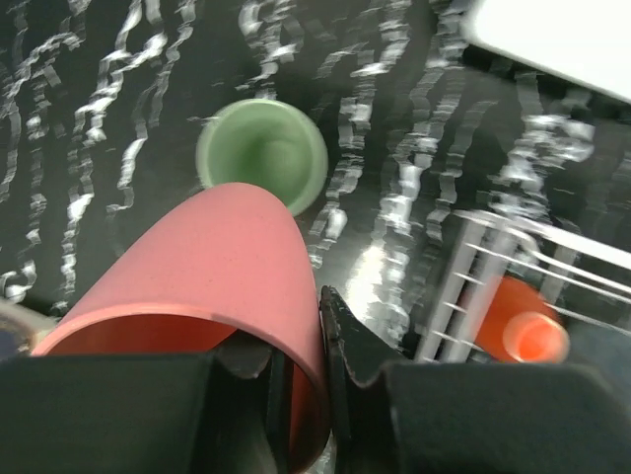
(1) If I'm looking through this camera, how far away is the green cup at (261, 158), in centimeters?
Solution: 33.9
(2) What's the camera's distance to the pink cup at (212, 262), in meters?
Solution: 0.098
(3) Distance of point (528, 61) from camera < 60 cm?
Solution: yes
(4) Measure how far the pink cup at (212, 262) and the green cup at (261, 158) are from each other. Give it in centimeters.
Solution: 25.4
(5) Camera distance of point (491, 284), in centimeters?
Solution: 30.6
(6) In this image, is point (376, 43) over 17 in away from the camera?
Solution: no
